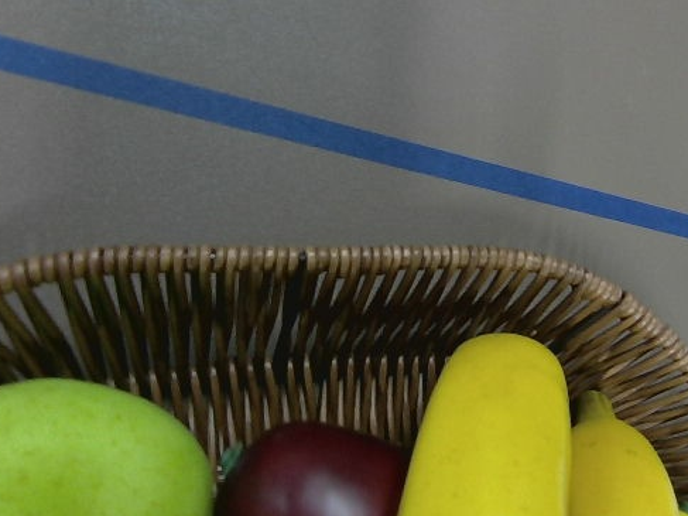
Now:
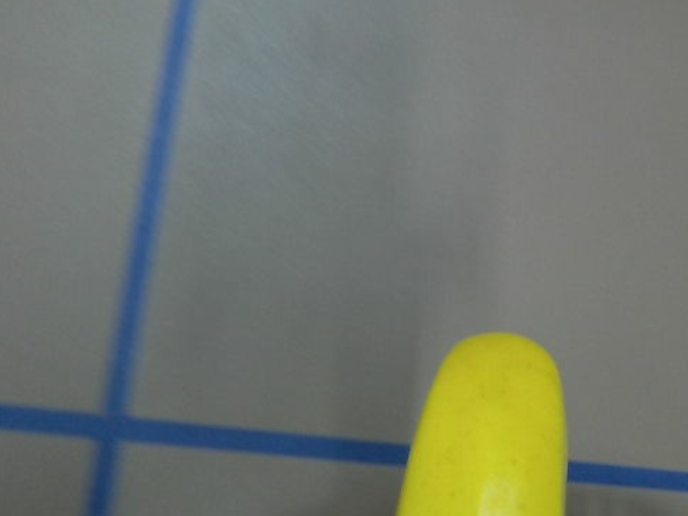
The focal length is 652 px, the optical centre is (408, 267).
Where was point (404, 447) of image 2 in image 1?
[244, 107]
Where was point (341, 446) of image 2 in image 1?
[145, 89]
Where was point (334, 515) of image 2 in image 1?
[130, 183]
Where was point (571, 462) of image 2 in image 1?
[480, 163]
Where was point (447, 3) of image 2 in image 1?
out of view
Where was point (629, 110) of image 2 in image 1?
out of view
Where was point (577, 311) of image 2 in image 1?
out of view
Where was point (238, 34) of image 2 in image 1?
out of view
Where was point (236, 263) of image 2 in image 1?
out of view
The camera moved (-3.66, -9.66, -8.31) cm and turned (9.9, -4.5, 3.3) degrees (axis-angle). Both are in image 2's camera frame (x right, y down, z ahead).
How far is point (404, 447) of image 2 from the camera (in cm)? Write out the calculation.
In image 1: (244, 107)
Lens distortion: small
With the camera's turn undone = (244, 107) rotated by (-9.9, 4.5, -3.3) degrees = (296, 232)
Disparity in y = 232 − 447 = -215 px
Pixels from centre = 232 − 267 = -35 px
Depth = (focal length × move down − pixels from centre × move ahead) / disparity = (652 × (-9.66) − (-35) × (-8.31)) / (-215) = (-6298.32 − 290.85) / (-215) = -6589.17 / (-215) = 30.6 cm
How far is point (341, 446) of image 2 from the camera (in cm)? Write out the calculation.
In image 1: (145, 89)
Lens distortion: small
With the camera's turn undone = (145, 89) rotated by (-9.9, 4.5, -3.3) degrees = (203, 222)
Disparity in y = 222 − 446 = -224 px
Pixels from centre = 222 − 267 = -45 px
Depth = (focal length × move down − pixels from centre × move ahead) / disparity = (652 × (-9.66) − (-45) × (-8.31)) / (-224) = (-6298.32 − 373.95) / (-224) = -6672.27 / (-224) = 29.8 cm
